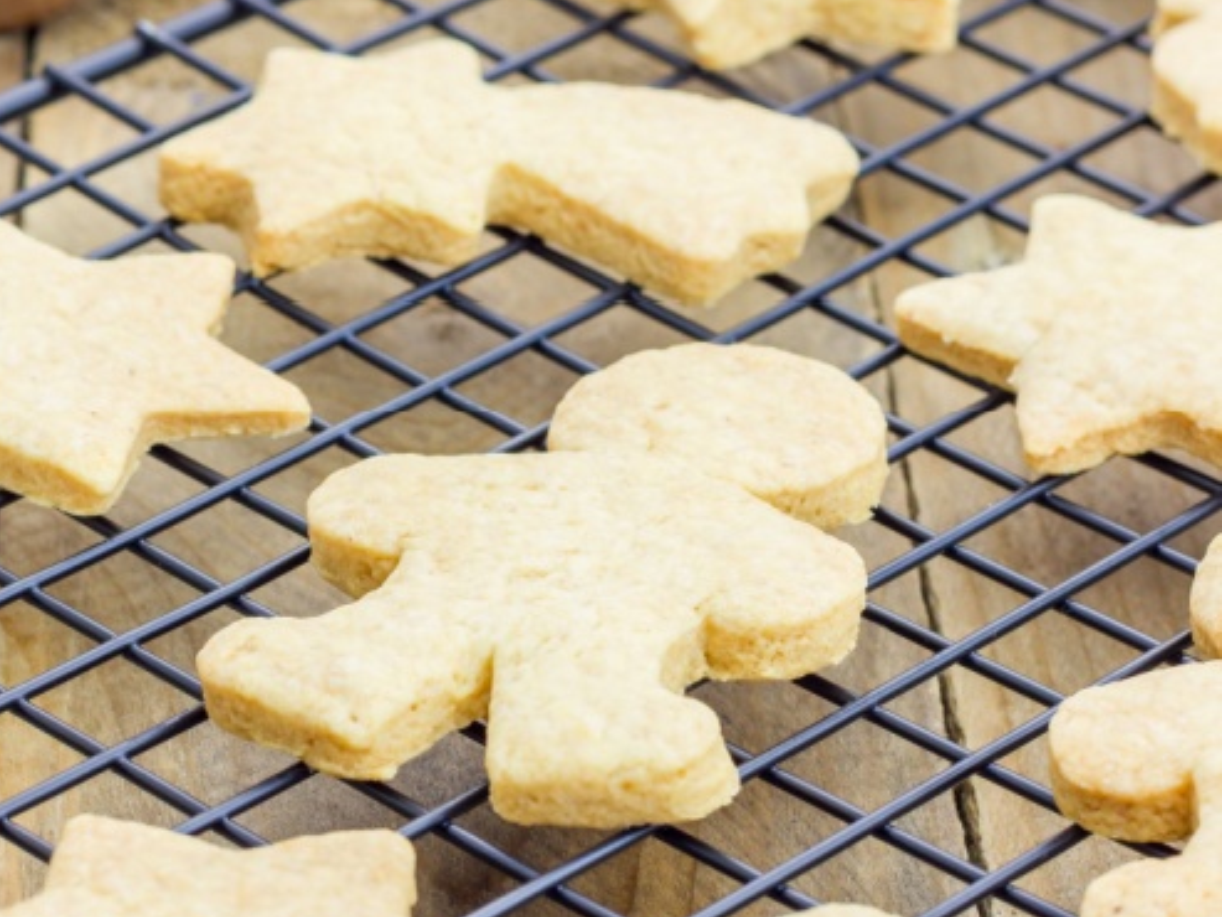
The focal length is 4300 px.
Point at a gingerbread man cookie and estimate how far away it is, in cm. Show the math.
Pixel: (576, 588)
Endpoints: (234, 732), (883, 459)
Size in pixels = √((883 - 234)² + (732 - 459)²) = 704 px
True size ≈ 8.4 cm
Distance from the camera = focal length × true size / size in pixels = 4300 × 8.4 / 704 = 51.3 cm
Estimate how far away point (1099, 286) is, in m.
0.556
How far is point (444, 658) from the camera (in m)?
0.503
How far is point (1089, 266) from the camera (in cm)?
56.0
